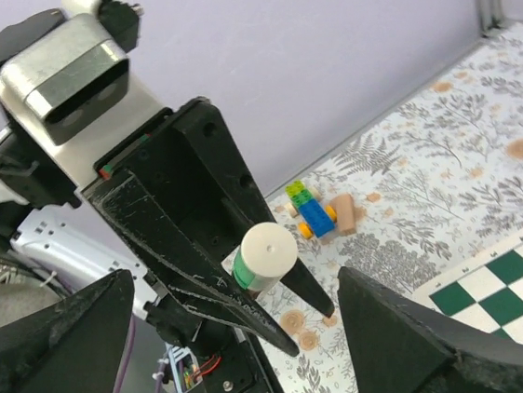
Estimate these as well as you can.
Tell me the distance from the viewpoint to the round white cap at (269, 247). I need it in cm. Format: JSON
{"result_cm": 16.6}
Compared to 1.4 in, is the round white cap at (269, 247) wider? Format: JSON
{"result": false}
